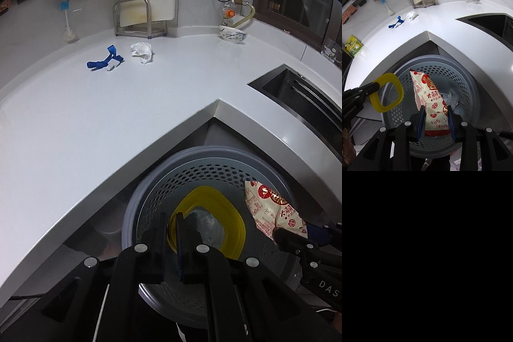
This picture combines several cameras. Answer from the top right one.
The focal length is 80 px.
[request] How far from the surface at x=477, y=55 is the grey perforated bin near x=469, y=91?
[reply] ~9.4 cm
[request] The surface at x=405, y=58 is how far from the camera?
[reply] ~22.8 cm
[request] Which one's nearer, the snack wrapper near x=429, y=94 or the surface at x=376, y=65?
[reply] The snack wrapper near x=429, y=94
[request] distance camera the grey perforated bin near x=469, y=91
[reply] ~17.3 cm
